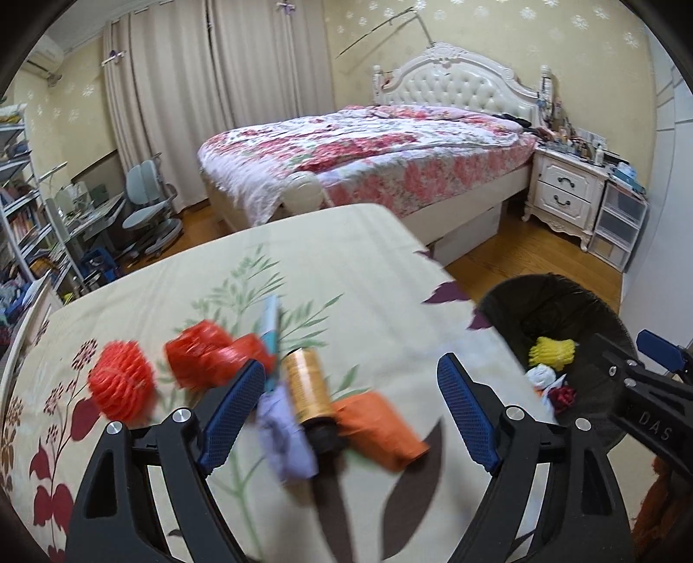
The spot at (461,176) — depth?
Its depth is about 88.9 cm.

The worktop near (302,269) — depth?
Its depth is about 27.1 cm.

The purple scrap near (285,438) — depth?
Its depth is about 11.5 cm.

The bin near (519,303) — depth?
Its depth is about 33.8 cm.

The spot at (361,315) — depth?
Its depth is about 21.5 cm.

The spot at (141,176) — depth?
Its depth is about 162.6 cm.

